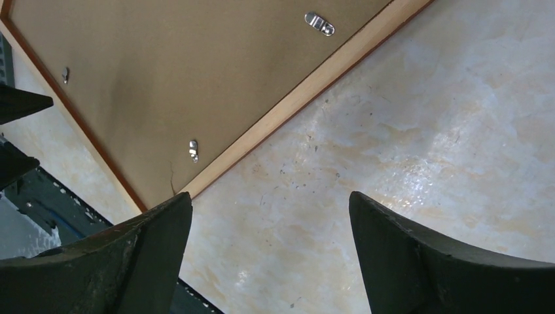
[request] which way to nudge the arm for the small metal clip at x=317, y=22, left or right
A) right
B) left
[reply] A)
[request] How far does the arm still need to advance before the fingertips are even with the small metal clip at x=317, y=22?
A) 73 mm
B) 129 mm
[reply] B)
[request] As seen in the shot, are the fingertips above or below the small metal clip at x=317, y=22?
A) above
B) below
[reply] B)
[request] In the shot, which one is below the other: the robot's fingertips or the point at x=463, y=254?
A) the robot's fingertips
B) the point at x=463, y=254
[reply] B)
